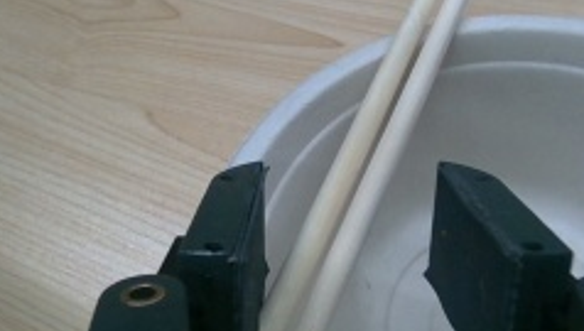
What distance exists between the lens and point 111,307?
6.5 cm

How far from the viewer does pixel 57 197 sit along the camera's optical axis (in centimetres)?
18.5

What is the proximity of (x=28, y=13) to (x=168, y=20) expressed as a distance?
0.236 ft

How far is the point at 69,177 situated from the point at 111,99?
3.6cm

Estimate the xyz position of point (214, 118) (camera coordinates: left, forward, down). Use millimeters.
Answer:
(28, 193, -17)

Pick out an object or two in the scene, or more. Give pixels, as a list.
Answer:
- chopsticks [388, 111]

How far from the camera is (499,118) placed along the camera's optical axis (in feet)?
0.481

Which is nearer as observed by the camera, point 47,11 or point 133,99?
point 133,99

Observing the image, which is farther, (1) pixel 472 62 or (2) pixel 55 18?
(2) pixel 55 18

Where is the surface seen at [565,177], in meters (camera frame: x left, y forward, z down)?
(-0.076, 0.145, 0.003)

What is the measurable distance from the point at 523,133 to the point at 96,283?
0.133 meters

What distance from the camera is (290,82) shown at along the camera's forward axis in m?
0.196

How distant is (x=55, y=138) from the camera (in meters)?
0.200

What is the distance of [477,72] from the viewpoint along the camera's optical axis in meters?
0.142

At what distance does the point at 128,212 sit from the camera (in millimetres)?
176

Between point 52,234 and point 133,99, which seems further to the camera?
point 133,99

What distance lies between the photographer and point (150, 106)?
201 millimetres

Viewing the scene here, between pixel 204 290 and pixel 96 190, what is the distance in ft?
0.410
